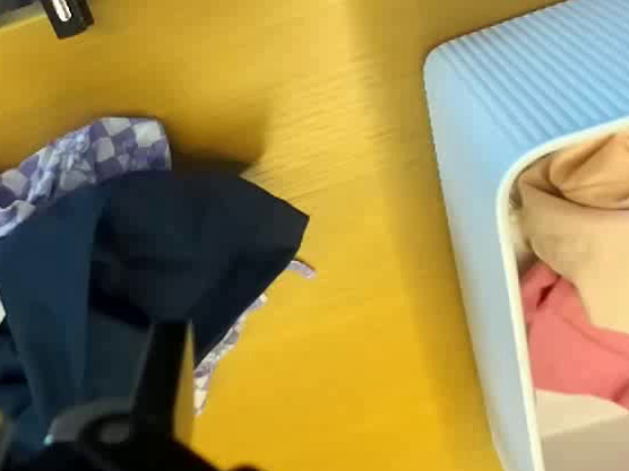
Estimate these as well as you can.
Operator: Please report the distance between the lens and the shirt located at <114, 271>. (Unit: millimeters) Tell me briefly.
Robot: About 476 mm.
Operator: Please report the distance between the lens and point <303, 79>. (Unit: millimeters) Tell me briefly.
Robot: About 495 mm.
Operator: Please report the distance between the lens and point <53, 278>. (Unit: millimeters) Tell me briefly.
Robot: About 428 mm.
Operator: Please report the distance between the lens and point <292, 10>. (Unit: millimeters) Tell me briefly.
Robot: About 472 mm.
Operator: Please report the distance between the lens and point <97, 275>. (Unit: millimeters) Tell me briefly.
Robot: About 472 mm.
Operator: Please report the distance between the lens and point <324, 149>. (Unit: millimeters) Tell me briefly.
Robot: About 521 mm.
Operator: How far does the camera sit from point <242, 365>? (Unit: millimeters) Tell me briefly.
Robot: Close to 601 mm.
